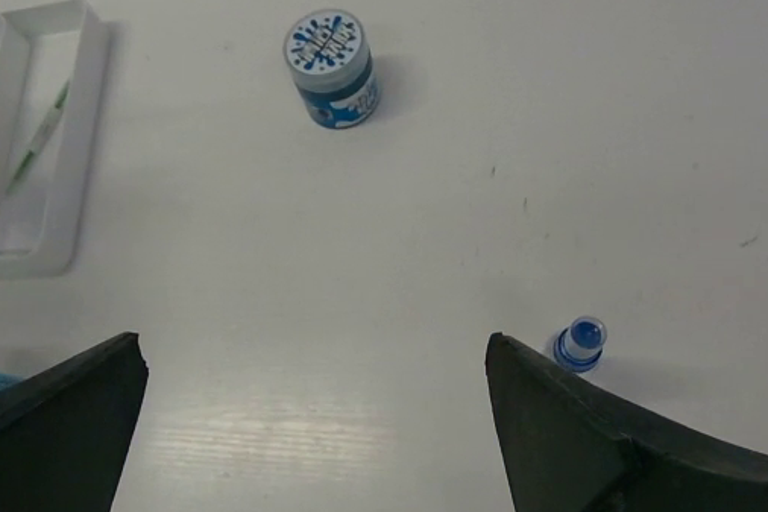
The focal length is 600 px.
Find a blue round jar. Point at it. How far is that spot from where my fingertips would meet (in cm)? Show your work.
Where the fingertips would meet: pixel (313, 349), depth ≈ 14.9 cm
Blue round jar: pixel (328, 52), depth ≈ 44.2 cm
Ahead = object depth − fingertip depth = 44.2 − 14.9 = 29.3 cm
Right of the fingertips ≈ 0.0 cm
Down from the fingertips ≈ -18.2 cm
Distance = √(ahead² + right² + down²) = √(29.3² + 0.0² + (-18.2)²) = 34.5 cm
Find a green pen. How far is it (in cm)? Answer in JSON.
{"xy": [55, 113], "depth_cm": 56.9}
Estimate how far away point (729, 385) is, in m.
0.374
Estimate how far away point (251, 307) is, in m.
0.464
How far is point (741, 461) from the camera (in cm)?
7.4
